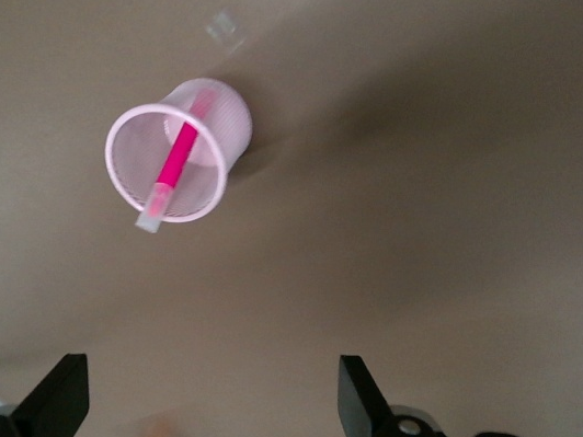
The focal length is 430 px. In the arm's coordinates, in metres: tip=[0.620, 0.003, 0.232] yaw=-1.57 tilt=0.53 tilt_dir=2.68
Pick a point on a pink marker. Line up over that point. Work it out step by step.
Pink marker: pixel (164, 191)
Spot straight below the gripper: (298, 134)
Offset right in the image ≈ -0.080 m
Offset up in the image ≈ -0.010 m
Image right, in the arm's axes = (cos(yaw), sin(yaw)) = (cos(-1.57), sin(-1.57)) = (0.001, -1.000)
Image up, in the arm's axes = (-sin(yaw), cos(yaw)) = (1.000, 0.001)
Move = offset right × image right + offset up × image up = -0.080 × (0.001, -1.000) + (-0.010) × (1.000, 0.001) = (-0.010, 0.080) m
Goal = tip + move = (0.620, 0.003) + (-0.010, 0.080) = (0.610, 0.083) m
Distance to move = √((-0.010)² + 0.080²) = 0.081 m
Lined up to begin with (within 0.02 m)? 0.081 ≥ 0.02, so no
